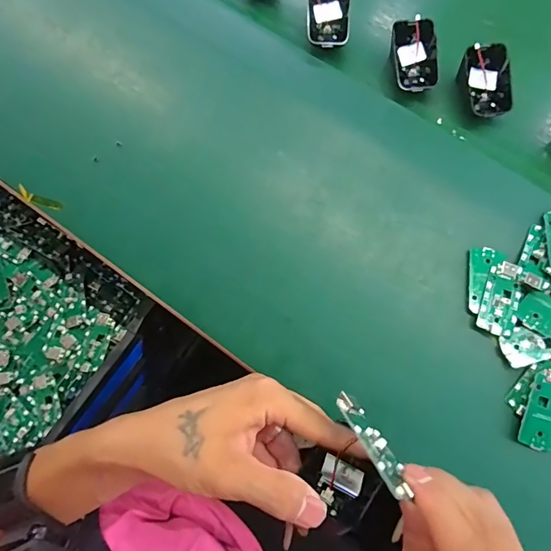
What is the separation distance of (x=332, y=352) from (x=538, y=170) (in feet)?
0.91

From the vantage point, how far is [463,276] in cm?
36.6

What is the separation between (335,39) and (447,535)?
1.434ft

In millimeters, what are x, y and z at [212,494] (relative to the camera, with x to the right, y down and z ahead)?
(-34, 119, 233)

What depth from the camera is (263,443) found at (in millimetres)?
294

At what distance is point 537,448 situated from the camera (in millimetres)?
333

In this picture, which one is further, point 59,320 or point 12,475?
point 59,320

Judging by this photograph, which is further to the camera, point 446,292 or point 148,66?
point 148,66

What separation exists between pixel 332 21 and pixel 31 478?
48.1cm

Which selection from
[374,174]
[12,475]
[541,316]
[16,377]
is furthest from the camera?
[16,377]

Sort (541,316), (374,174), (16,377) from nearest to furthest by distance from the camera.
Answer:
(541,316) < (374,174) < (16,377)

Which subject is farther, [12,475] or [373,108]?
[373,108]

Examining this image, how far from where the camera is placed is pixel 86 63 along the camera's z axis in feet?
1.42

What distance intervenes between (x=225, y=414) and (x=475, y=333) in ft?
0.77

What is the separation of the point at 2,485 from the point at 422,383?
305 millimetres

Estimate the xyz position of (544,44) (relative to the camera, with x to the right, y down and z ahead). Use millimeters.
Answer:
(300, -257, 437)

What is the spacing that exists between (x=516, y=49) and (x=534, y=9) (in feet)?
0.21

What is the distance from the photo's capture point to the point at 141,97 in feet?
1.41

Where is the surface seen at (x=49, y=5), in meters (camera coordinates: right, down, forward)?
(-0.251, -0.302, 0.458)

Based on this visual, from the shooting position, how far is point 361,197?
0.39 m

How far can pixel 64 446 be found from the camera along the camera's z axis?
271mm

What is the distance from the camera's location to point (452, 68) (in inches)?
16.77

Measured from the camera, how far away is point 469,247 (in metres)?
0.37
